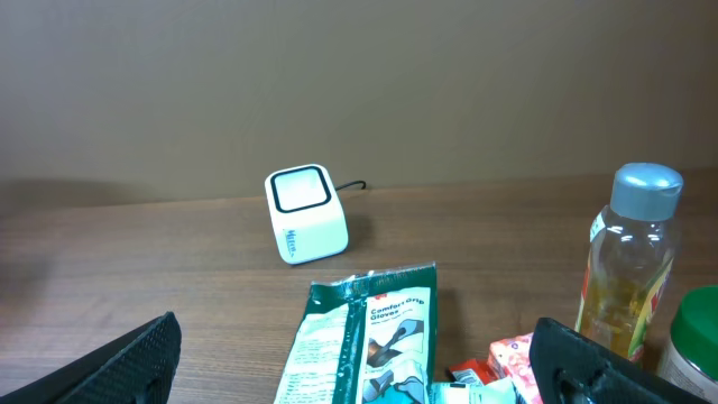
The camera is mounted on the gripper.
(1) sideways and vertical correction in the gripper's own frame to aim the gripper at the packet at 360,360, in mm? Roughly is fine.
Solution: 3 millimeters to the right and 161 millimeters down
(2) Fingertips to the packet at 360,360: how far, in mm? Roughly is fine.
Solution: approximately 211 millimeters
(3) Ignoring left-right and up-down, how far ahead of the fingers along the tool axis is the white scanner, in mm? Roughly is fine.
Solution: approximately 354 millimeters
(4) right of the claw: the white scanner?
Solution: no
